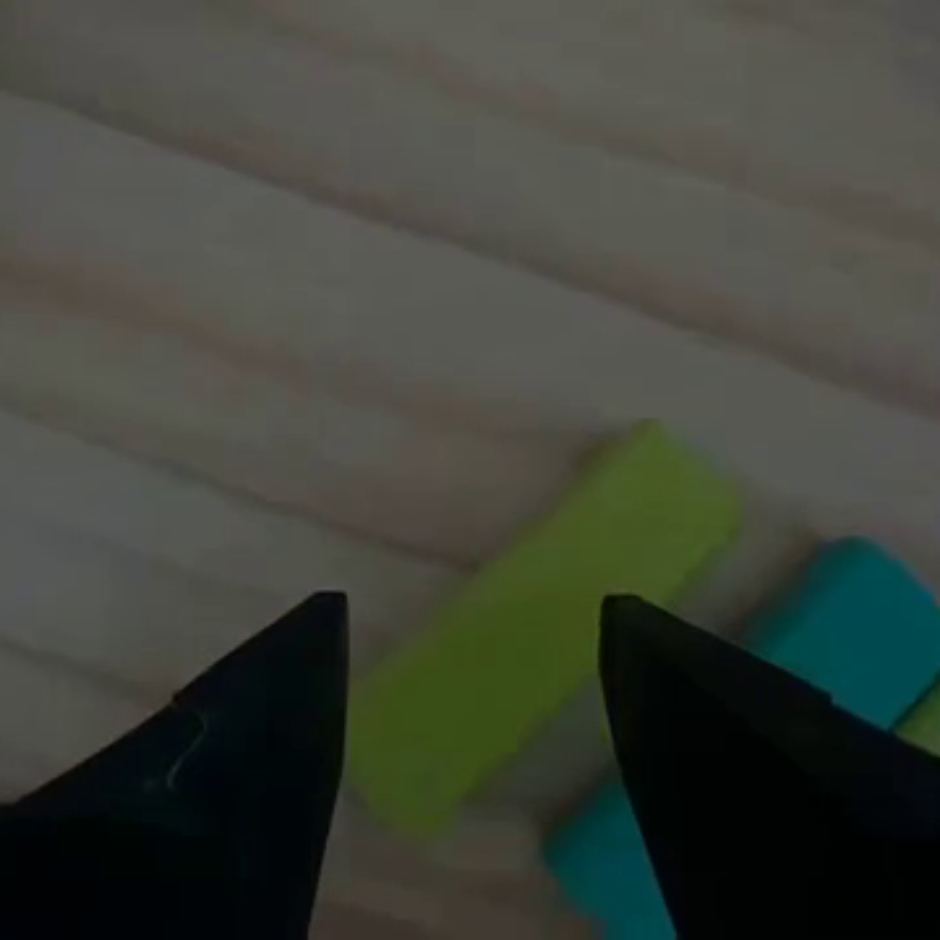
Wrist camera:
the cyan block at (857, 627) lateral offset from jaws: Right by 62 mm
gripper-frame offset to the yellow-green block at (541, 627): Right by 13 mm / down by 16 mm / forward by 25 mm
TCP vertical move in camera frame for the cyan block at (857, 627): Down
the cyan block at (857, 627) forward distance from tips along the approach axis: 21 mm
